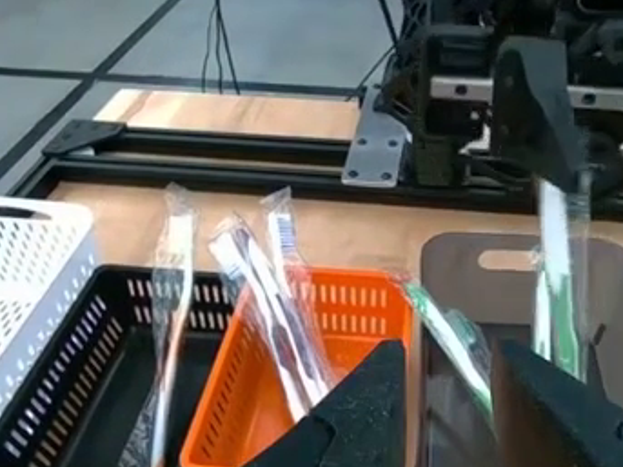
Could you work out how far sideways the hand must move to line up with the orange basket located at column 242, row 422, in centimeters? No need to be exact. Left: 10 cm
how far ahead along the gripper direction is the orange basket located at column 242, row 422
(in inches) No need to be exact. About 8 in
